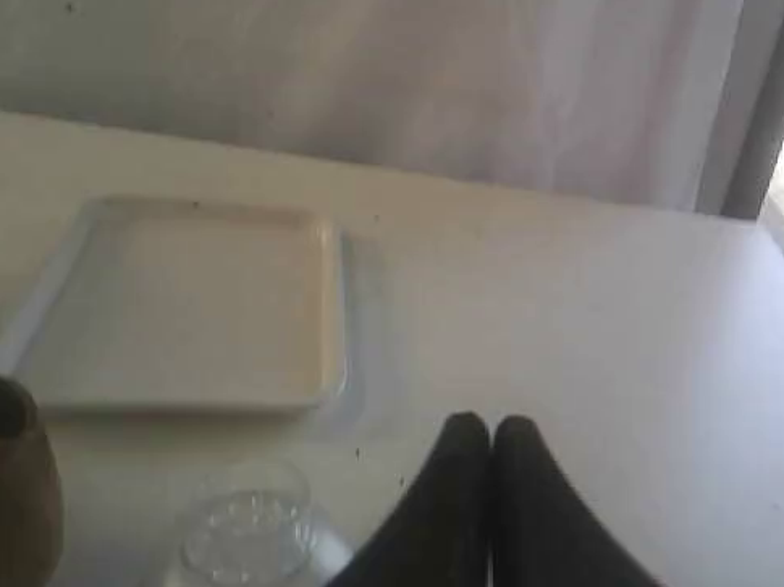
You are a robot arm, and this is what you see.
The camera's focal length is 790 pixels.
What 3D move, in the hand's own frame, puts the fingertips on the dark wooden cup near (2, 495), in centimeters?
left: 16.1 centimeters, down: 8.7 centimeters, forward: 12.9 centimeters
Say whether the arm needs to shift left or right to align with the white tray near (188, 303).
left
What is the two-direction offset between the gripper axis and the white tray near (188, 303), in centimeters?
left: 18.2 centimeters, down: 11.4 centimeters
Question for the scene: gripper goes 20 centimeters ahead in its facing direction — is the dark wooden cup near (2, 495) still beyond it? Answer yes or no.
no
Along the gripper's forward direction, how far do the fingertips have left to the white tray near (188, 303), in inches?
14.4 inches
